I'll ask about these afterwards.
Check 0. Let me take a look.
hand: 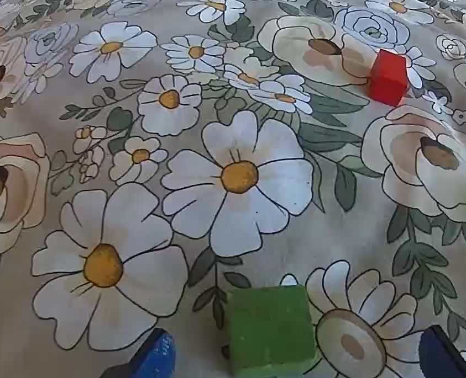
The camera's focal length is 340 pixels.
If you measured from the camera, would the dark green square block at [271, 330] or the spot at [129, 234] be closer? the dark green square block at [271, 330]
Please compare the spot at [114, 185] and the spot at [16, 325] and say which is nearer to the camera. the spot at [16, 325]
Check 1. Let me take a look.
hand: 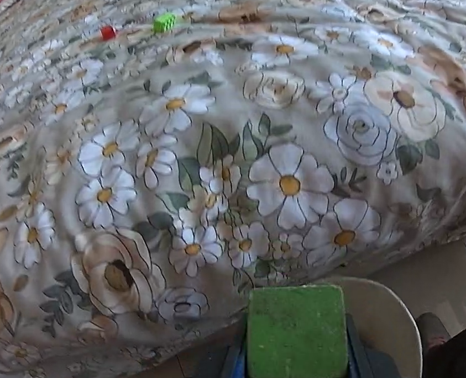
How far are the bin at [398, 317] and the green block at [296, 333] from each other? 44.1 cm
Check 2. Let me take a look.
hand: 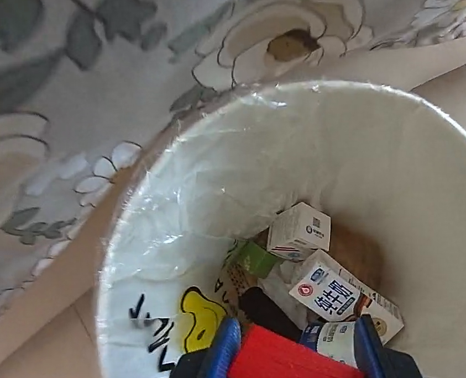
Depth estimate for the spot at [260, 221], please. 33.1 cm
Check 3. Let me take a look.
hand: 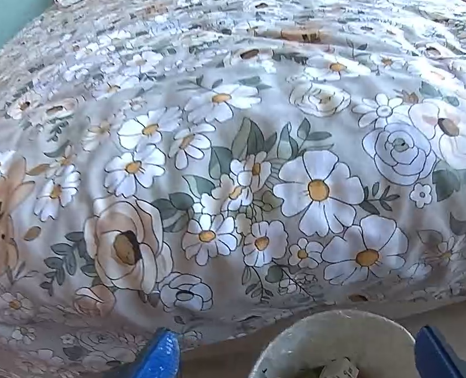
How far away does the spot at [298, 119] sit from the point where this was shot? 32.0 cm
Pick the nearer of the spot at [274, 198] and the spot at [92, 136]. the spot at [274, 198]
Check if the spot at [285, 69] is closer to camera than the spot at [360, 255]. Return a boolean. false
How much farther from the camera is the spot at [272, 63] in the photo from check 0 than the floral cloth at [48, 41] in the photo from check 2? 15.4 cm
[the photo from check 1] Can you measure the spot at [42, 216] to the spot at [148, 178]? 12.4 cm
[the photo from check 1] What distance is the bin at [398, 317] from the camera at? 43.6 cm
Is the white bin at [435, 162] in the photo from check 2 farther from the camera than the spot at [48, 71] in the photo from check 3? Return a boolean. false
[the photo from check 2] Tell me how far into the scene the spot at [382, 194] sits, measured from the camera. 26.7 cm
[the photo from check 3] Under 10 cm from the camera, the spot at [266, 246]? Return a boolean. false
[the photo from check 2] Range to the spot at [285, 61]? 17.1 cm
